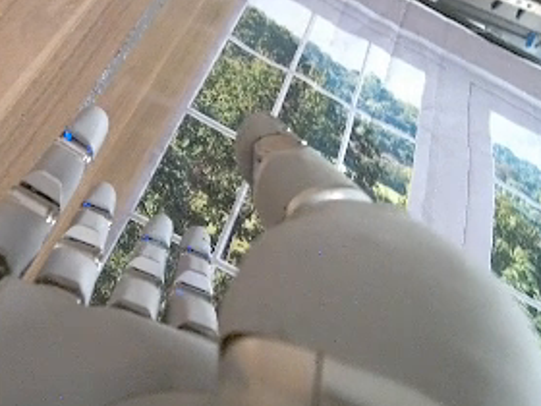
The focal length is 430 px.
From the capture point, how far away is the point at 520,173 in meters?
0.922

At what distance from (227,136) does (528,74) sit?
2.545 ft

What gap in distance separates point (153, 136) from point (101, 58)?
0.277 metres

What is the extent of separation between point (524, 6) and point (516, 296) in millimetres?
1867

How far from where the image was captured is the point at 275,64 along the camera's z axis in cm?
81.4

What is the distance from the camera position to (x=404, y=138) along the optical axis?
84.9 centimetres

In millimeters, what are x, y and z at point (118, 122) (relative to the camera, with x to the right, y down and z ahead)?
(-151, -74, 406)

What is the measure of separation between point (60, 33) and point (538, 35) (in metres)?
2.508

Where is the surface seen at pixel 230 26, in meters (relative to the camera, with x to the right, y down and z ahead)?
(-0.081, -0.308, 0.820)

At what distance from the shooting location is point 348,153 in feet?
2.534

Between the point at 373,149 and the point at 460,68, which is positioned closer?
the point at 373,149

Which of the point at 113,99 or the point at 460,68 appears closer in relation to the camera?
the point at 113,99

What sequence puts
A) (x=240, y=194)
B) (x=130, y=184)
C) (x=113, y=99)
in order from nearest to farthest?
(x=113, y=99)
(x=130, y=184)
(x=240, y=194)

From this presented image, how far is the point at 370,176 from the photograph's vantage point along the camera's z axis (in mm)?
764

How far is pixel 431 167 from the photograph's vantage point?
836mm

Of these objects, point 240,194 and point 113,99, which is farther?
point 240,194

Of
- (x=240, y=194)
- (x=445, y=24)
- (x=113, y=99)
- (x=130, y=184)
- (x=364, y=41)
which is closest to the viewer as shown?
(x=113, y=99)

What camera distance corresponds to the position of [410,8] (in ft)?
3.591

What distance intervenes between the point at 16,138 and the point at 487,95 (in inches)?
39.03

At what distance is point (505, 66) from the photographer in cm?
110.9

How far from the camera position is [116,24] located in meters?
0.312

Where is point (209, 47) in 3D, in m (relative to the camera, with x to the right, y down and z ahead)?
(-0.108, -0.245, 0.731)

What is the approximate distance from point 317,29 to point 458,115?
311mm
